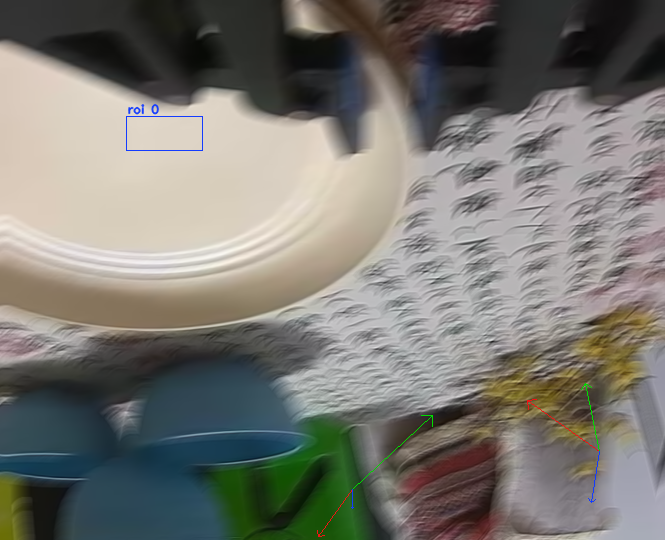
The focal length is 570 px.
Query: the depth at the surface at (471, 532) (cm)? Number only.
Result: 110.6
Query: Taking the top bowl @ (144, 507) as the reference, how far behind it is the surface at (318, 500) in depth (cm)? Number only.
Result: 27.9
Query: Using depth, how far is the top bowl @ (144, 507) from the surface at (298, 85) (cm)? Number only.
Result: 38.6
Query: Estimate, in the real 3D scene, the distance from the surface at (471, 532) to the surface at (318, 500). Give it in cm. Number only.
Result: 60.5
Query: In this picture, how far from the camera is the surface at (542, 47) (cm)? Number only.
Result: 7.2
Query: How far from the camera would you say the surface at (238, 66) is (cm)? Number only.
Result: 8.6
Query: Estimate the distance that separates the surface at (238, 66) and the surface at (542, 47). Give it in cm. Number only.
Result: 4.6
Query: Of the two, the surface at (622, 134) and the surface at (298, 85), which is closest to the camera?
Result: surface at (298, 85)
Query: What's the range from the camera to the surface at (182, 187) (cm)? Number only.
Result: 21.9
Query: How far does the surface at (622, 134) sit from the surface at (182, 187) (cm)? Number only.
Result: 21.6
